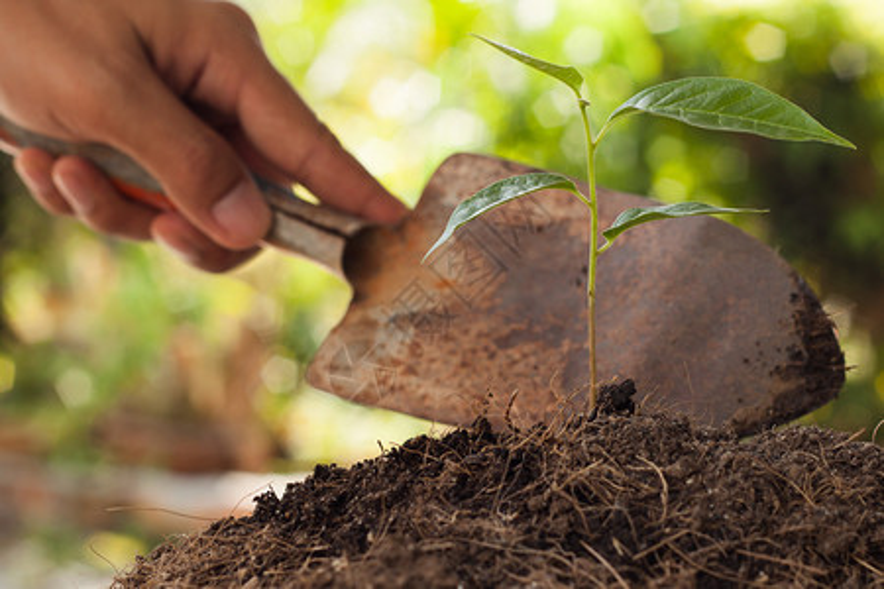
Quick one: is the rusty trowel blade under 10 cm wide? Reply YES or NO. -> YES
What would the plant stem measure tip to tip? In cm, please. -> around 7.7 cm
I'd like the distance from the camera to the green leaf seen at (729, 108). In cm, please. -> around 33.2 cm
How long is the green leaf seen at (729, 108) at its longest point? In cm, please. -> around 5.9 cm
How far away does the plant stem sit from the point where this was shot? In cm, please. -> around 33.6 cm
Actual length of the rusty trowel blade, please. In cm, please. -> around 16.1 cm
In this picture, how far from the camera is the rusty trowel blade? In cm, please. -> around 45.7 cm
